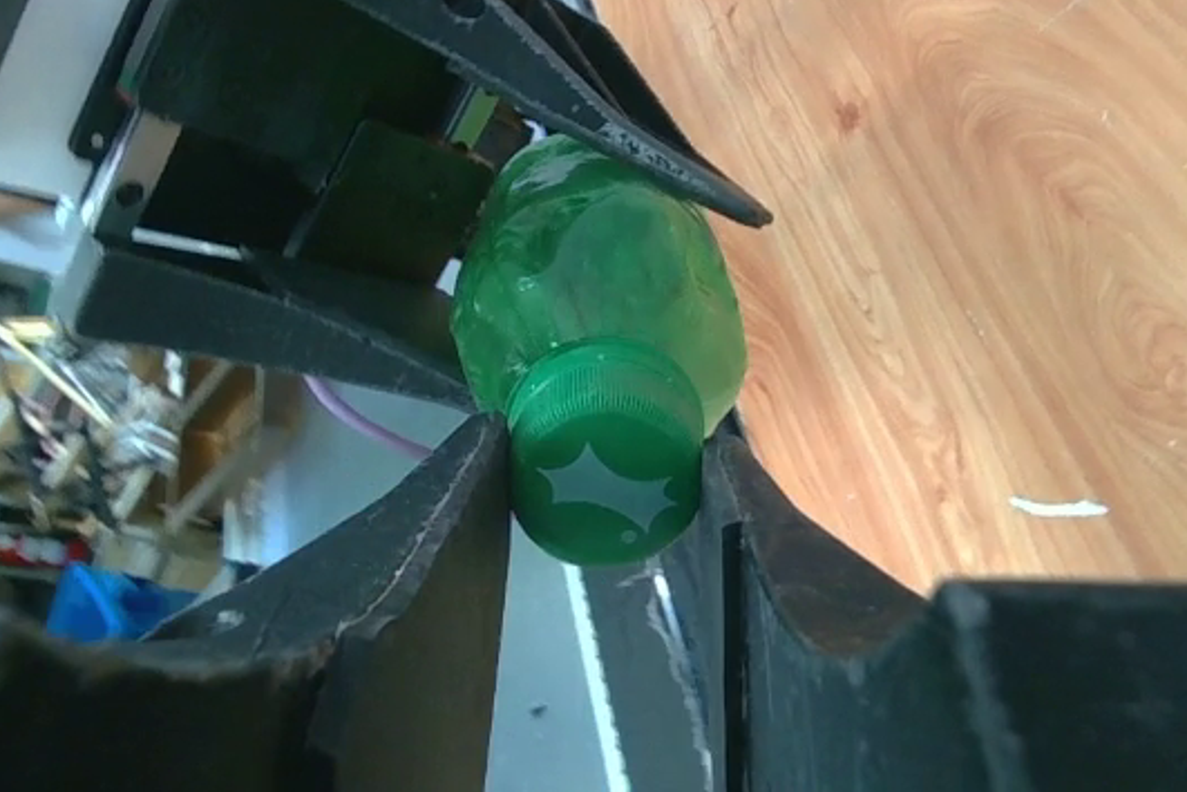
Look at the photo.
(1) Please determine how far apart the green cap @ (604, 401) and the green bottle @ (597, 334) are.
a: 1.2cm
b: 0.6cm
c: 2.6cm
d: 5.5cm
Solution: c
(2) Any idea how wide the green cap @ (604, 401) is?
a: 2.7cm
b: 4.9cm
Solution: a
(3) Say the depth of the green cap @ (604, 401).
a: 13.5cm
b: 22.1cm
Solution: a
